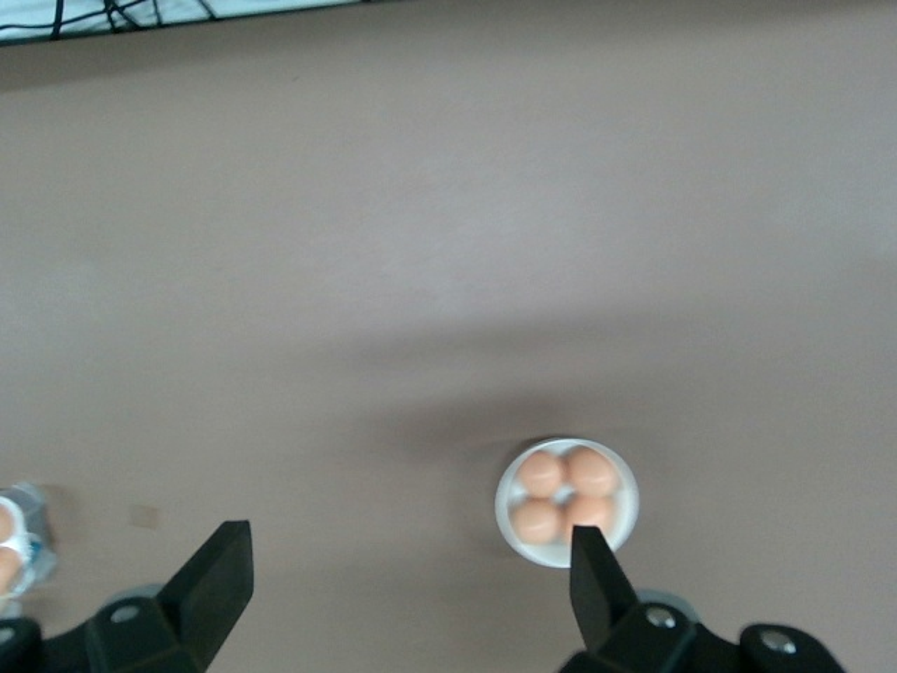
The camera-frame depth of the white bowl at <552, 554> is 19.3 inches.
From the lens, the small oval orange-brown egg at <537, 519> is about 19.0 inches away.
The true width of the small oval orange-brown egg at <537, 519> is 1.8 inches.
